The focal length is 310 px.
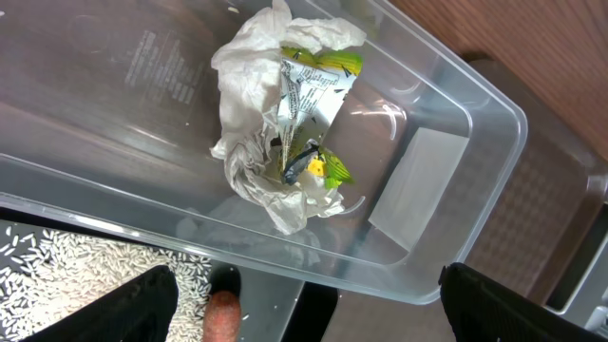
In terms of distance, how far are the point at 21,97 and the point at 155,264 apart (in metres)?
0.131

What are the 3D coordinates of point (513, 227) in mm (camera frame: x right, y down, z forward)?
(238, 64, 351)

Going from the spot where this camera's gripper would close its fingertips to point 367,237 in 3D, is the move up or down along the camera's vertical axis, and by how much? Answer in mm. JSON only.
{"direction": "down", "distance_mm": 24}

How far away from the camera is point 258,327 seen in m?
0.268

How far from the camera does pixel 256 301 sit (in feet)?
0.855

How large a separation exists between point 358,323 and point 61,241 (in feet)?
0.853

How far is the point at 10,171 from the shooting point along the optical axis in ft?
0.553

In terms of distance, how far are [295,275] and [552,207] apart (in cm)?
36.8

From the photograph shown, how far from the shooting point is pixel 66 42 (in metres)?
0.175

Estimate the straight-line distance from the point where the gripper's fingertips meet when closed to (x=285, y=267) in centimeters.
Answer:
5.7

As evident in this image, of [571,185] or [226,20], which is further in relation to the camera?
[571,185]

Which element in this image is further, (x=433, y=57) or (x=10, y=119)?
(x=10, y=119)

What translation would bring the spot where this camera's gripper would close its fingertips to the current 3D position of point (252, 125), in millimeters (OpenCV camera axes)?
(-31, -61, 89)

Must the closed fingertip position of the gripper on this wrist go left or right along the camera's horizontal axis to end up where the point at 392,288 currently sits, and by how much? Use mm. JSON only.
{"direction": "right", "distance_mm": 53}

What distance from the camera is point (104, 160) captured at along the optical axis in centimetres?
19.8

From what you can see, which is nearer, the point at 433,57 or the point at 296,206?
the point at 433,57

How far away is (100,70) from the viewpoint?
0.183 metres

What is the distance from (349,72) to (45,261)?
0.746ft

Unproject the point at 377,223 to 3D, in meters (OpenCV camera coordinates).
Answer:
(0.060, 0.044, 0.259)

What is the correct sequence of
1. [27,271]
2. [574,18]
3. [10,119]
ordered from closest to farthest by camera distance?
[10,119], [27,271], [574,18]

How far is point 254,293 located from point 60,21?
0.226 metres

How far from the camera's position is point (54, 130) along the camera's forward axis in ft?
0.604

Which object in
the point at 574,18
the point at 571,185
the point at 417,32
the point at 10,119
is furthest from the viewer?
the point at 571,185

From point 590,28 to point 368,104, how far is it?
268 millimetres

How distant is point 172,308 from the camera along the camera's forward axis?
0.312 feet

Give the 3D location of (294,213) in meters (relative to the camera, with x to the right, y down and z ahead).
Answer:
(-0.007, 0.025, 0.188)

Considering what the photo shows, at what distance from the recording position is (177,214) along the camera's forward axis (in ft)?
0.721
